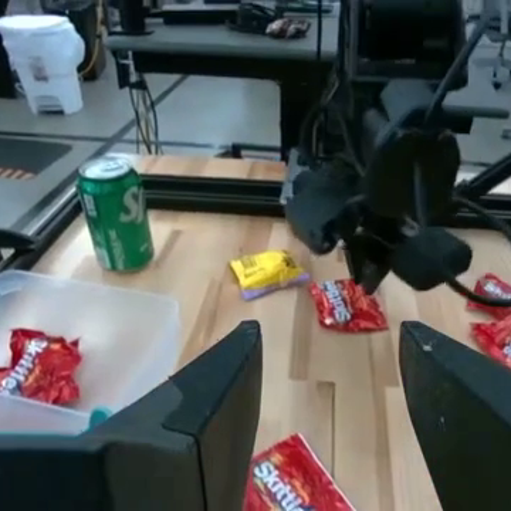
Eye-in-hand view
In the gripper's own frame, what is the left/right and up/down move toward the red candy packet at pixel (x=291, y=484), in centimetres? It needs 1.0 cm to the left and 21.0 cm down.
What is the lateral distance, with direction, from the gripper tips to the yellow packet at pixel (x=268, y=268), in centimetres? 3.6 cm to the left, roughly.
How far ahead, along the approach direction, is the yellow packet at pixel (x=268, y=268) from the gripper fingers, in centimetres? Close to 38.9 cm.
what's the forward distance to the red candy packet at pixel (x=291, y=484) from the fingertips along the tool axis
Answer in centimetres. About 15.9 cm along the axis.
